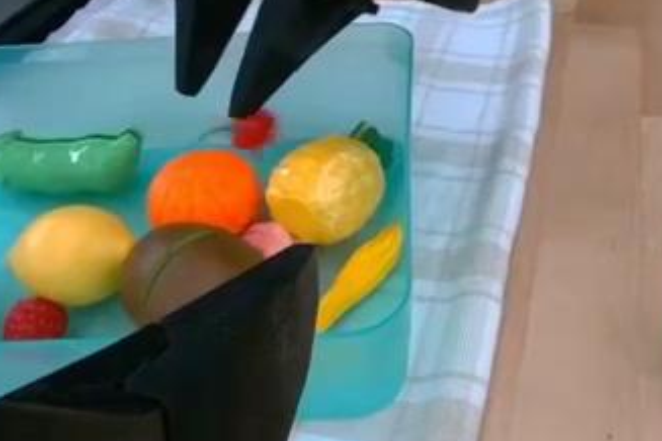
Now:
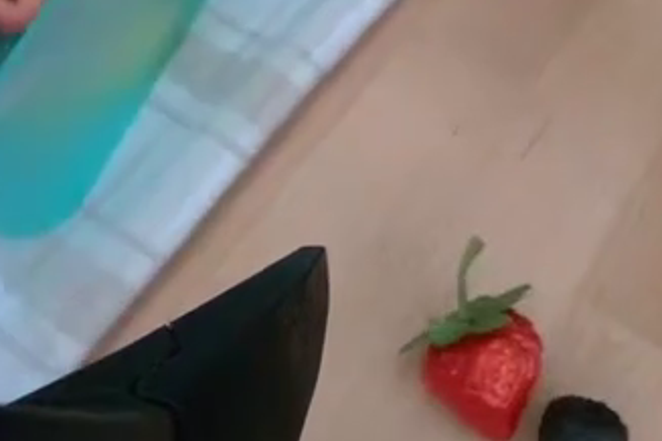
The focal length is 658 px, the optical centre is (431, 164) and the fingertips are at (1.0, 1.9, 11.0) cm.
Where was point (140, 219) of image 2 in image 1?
[457, 362]
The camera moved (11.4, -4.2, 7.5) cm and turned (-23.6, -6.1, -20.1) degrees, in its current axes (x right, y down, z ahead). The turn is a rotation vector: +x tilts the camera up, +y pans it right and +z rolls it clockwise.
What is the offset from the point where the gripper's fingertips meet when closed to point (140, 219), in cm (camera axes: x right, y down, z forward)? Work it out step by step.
In image 1: (457, 362)
Lens distortion: small
Corrected for the turn = (457, 362) rotated by (23.6, 6.1, 20.1) degrees = (504, 100)
Parallax in x = 504 - 140 = 364 px
Pixels from centre = 504 - 431 = 73 px
Depth = (focal length * move right - pixels from centre * move ahead) / parallax = (658 * 11.4 - 73 * 7.5) / 364 = (7501.2 - 547.5) / 364 = 6953.7 / 364 = 19.1 cm
Right of the camera = (x - centre x) * depth / focal length = (140 - 431) * 19.1 / 658 = -8.4 cm
Down from the camera = (y - centre y) * depth / focal length = (219 - 164) * 19.1 / 658 = 1.6 cm
From the fingertips = (right, down, depth) - fingertips = (-8.4, 1.6, 19.1) - (1.0, 1.9, 11.0) = (-9.4, -0.3, 8.1) cm
Would the fingertips close on that exact spot? no
